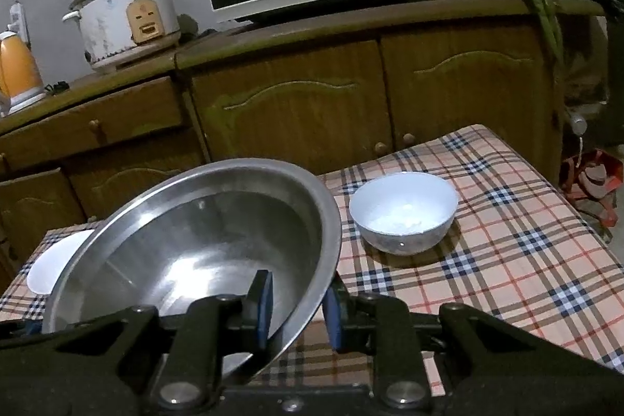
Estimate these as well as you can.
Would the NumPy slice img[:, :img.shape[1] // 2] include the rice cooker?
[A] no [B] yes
B
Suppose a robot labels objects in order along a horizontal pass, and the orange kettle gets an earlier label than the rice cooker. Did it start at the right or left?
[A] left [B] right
A
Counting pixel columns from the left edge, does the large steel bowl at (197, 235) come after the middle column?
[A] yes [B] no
B
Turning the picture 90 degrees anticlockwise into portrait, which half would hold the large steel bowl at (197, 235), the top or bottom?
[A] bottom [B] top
A
